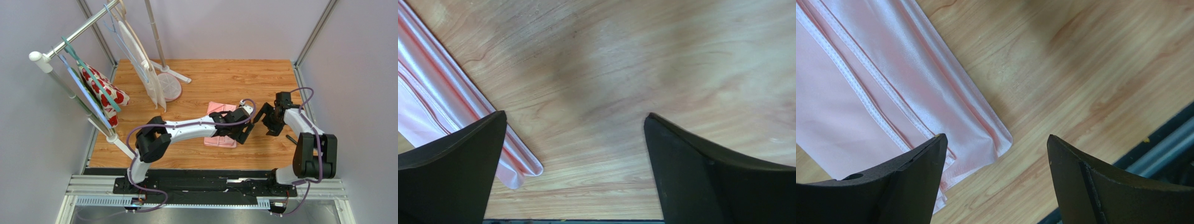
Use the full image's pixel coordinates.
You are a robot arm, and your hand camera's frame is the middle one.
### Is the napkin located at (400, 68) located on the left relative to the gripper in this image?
Yes.

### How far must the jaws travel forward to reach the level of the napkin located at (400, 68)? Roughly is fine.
4 in from the fingertips.

